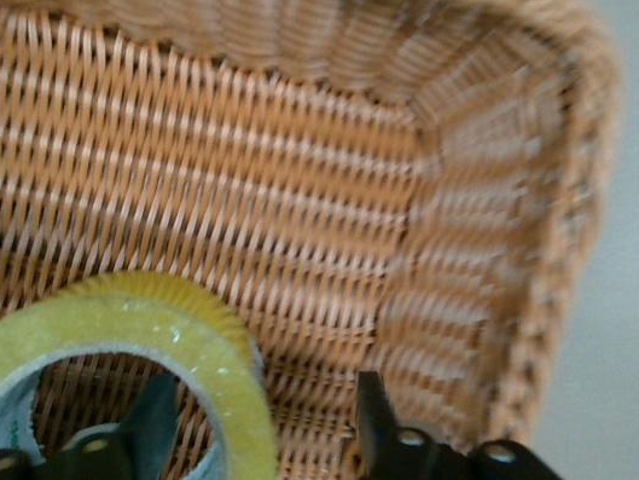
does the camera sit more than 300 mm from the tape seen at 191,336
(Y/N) N
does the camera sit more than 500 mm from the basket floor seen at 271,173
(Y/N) N
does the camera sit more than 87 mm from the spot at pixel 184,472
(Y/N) Y
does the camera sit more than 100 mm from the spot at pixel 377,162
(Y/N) Y
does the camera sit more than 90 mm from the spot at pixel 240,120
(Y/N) Y
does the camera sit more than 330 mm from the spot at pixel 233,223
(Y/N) N
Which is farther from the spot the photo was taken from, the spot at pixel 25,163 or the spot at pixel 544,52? the spot at pixel 25,163
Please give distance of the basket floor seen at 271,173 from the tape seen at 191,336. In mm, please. around 81 mm
